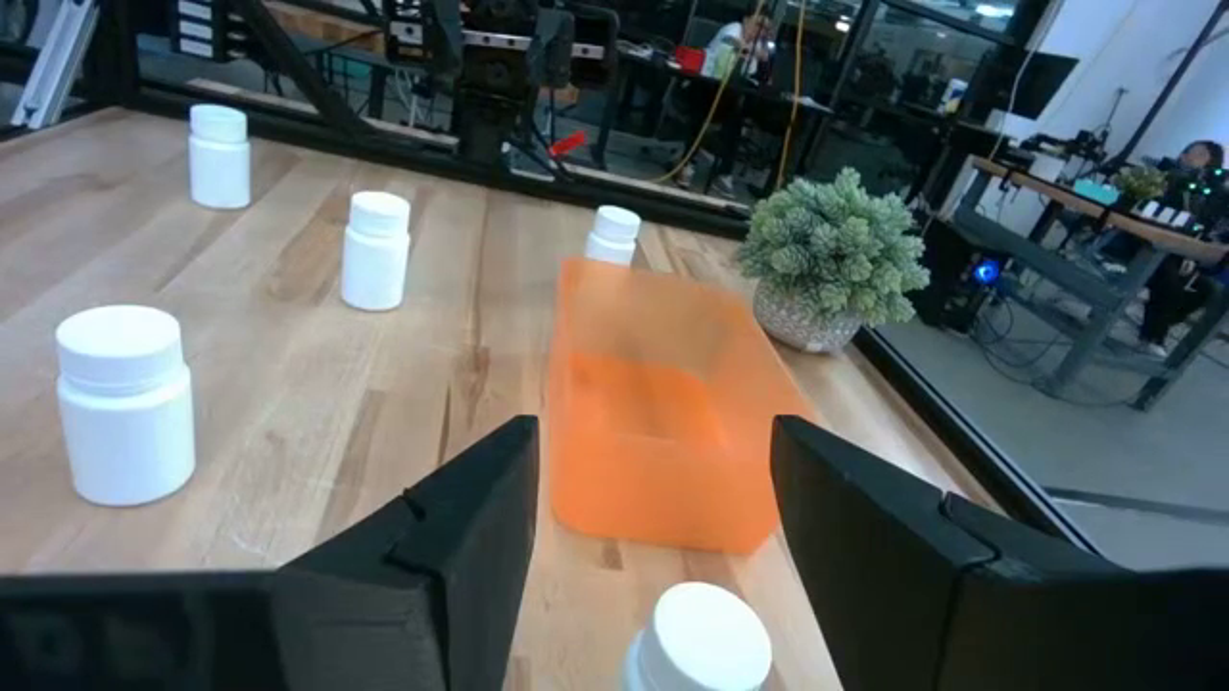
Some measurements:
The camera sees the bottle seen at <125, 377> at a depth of 0.225 meters.
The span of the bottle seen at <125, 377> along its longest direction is 0.081 meters.
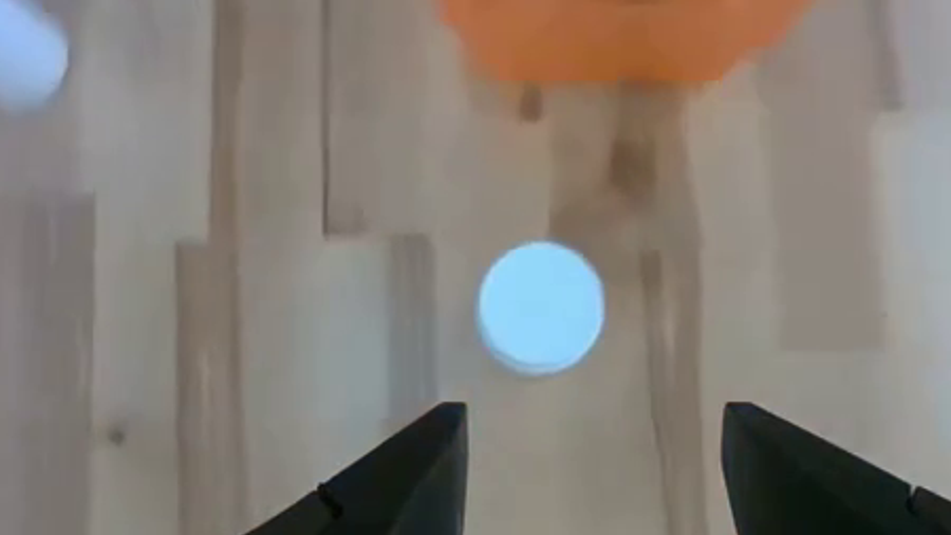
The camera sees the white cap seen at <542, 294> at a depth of 0.202 meters.
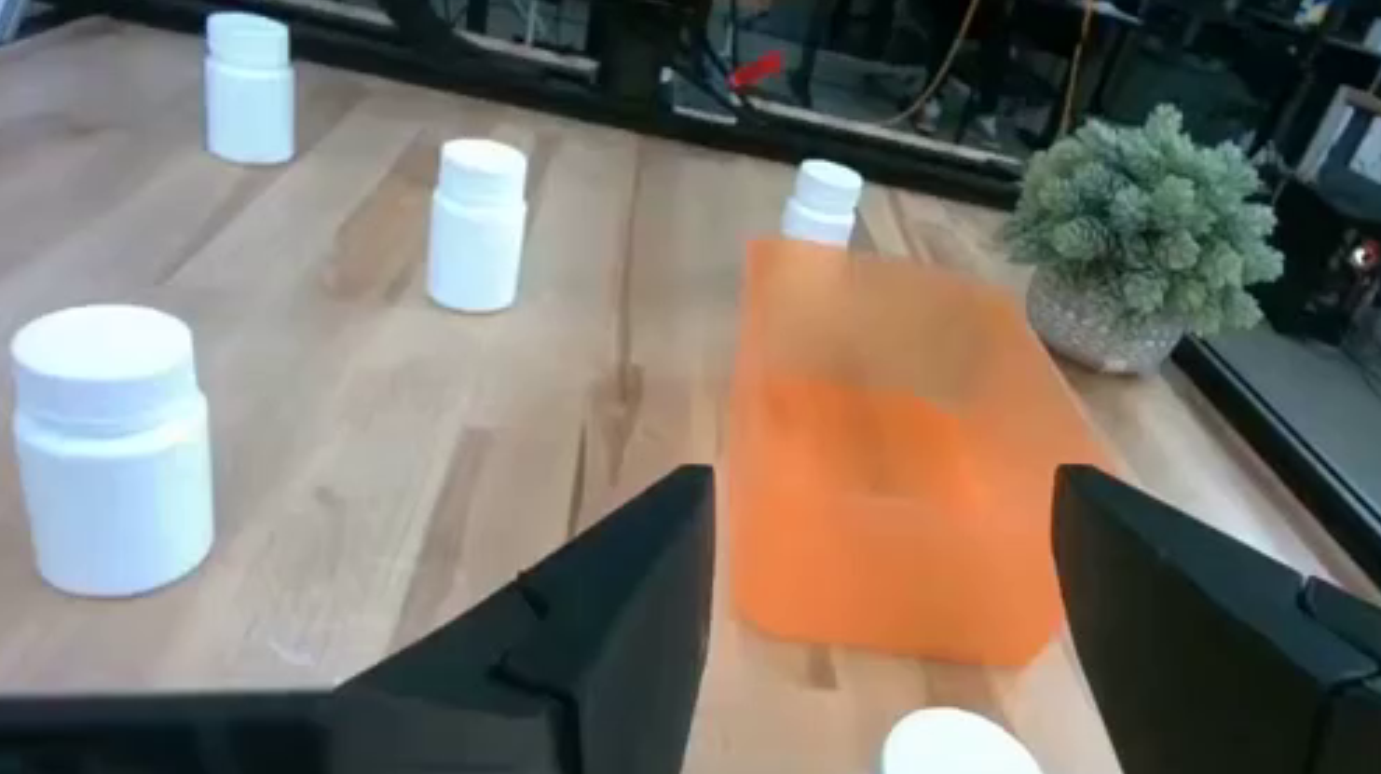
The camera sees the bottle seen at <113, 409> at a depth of 0.225 meters.
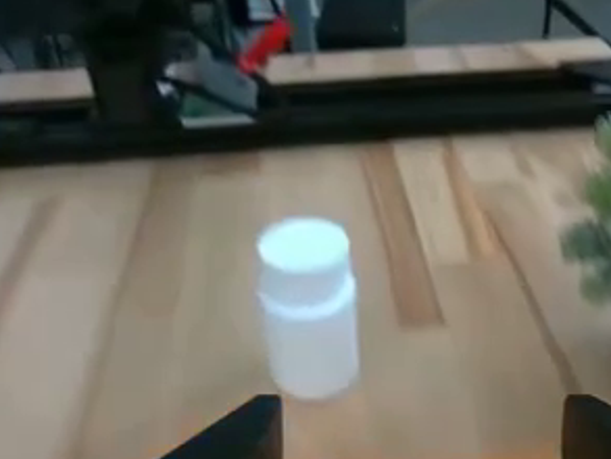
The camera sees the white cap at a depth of 0.268 meters.
